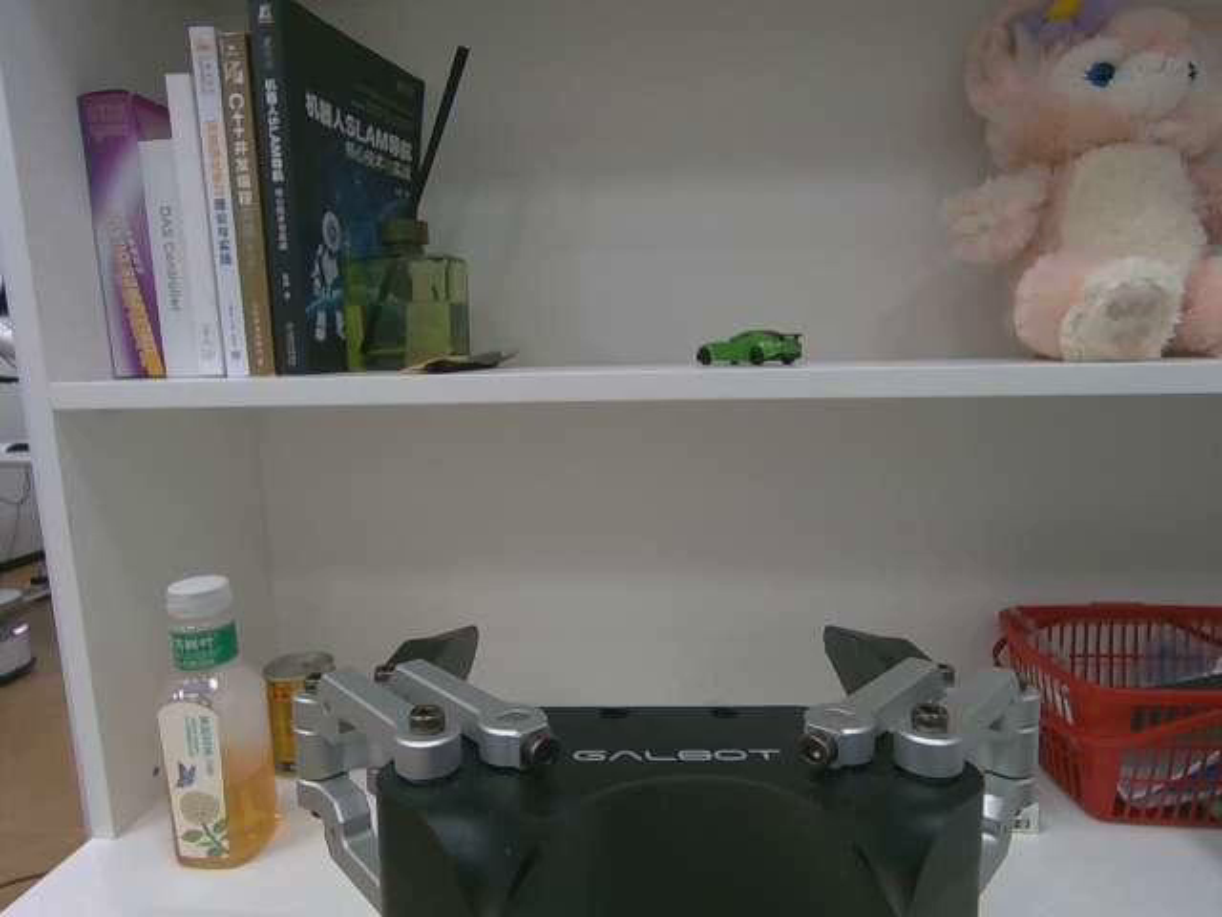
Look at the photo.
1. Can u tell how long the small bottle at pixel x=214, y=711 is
Lengthwise, the small bottle at pixel x=214, y=711 comes in at around 209 millimetres.
